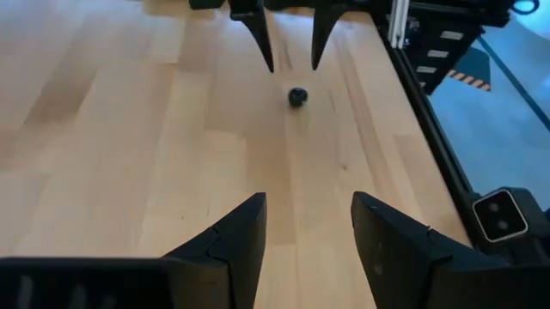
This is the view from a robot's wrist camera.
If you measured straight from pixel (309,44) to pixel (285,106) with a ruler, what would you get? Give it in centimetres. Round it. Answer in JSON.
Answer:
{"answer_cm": 16}
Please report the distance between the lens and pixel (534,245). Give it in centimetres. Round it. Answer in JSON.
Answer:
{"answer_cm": 25}
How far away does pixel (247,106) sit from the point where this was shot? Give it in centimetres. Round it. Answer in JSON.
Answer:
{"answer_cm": 36}
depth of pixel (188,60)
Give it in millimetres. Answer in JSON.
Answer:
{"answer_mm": 387}
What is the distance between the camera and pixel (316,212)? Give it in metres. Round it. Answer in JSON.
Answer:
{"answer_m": 0.29}
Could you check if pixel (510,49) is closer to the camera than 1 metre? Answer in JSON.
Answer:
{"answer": false}
